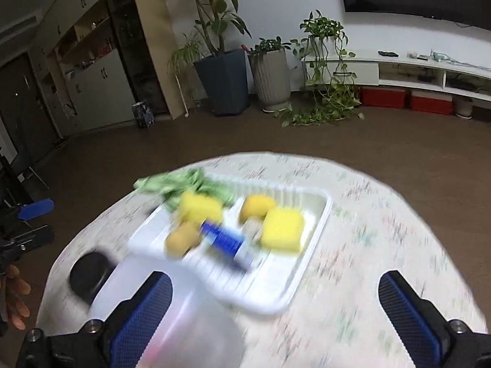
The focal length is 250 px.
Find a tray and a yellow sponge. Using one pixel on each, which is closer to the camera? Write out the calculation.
Tray: pixel (265, 289), depth: about 29.1 cm
Yellow sponge: pixel (284, 225), depth: about 33.1 cm
Compare the depths: 29.1 < 33.1
Closer to the camera: tray
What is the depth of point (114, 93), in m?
2.36
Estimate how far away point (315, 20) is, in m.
1.40
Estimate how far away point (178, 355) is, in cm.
14.4
